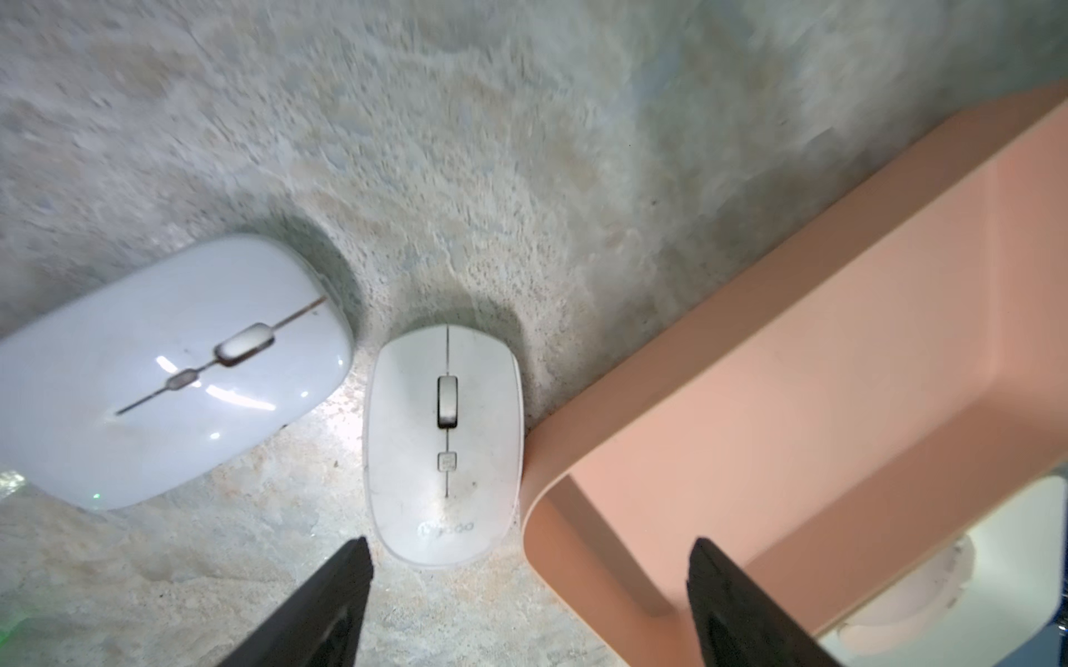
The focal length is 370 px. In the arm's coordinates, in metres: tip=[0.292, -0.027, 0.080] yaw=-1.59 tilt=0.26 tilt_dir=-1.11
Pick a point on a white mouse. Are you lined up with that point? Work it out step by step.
White mouse: at (443, 422)
Going straight down, the gripper lands at: (496, 436)
Offset right in the image ≈ -0.019 m
Offset up in the image ≈ 0.005 m
Image right, in the arm's axes = (cos(yaw), sin(yaw)) = (cos(-1.59), sin(-1.59)) = (-0.019, -1.000)
Image up, in the arm's axes = (-sin(yaw), cos(yaw)) = (1.000, -0.019)
Move = offset right × image right + offset up × image up = -0.019 × (-0.019, -1.000) + 0.005 × (1.000, -0.019) = (0.005, 0.019) m
Goal = tip + move = (0.292, -0.027) + (0.005, 0.019) = (0.297, -0.008) m
Length of the move = √(0.005² + 0.019²) = 0.01965 m
Lined up (within 0.02 m)? 0.01965 < 0.02, so yes
